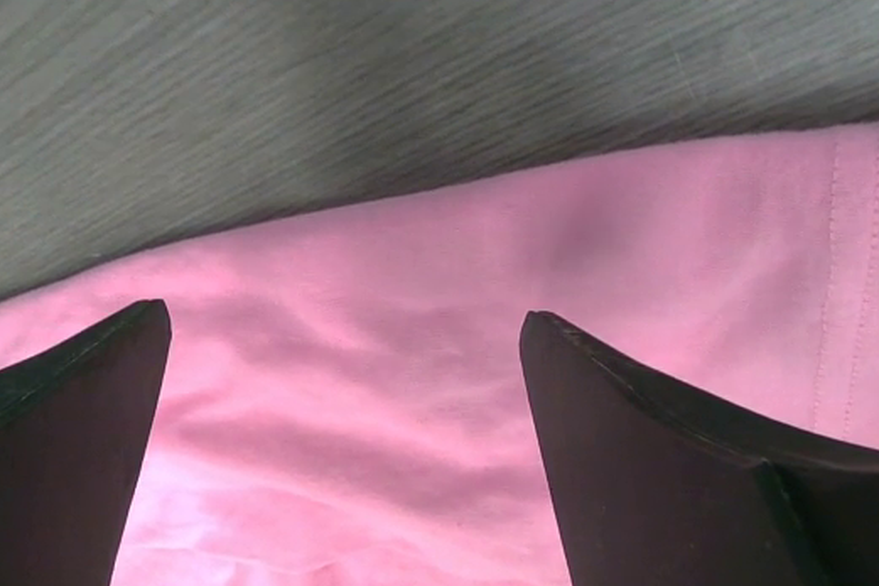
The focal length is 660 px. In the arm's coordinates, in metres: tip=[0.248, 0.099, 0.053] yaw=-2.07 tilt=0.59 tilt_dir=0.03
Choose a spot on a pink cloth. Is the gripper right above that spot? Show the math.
Pink cloth: pixel (341, 490)
Going straight down, the gripper lands at: (388, 261)
Gap right in the picture: about -0.012 m
Gap up in the picture: about -0.077 m
Picture right, in the arm's axes = (cos(yaw), sin(yaw)) = (cos(-2.07), sin(-2.07)) = (-0.479, -0.878)
Picture up, in the arm's axes = (-sin(yaw), cos(yaw)) = (0.878, -0.479)
Move = gap right * picture right + gap up * picture up = -0.012 * (-0.479, -0.878) + (-0.077) * (0.878, -0.479) = (-0.062, 0.047) m
Goal = tip + move = (0.248, 0.099) + (-0.062, 0.047) = (0.186, 0.146) m
Distance to move = sqrt((-0.062)^2 + 0.047^2) = 0.078 m
Lined up (within 0.02 m)? 0.078 >= 0.02, so no
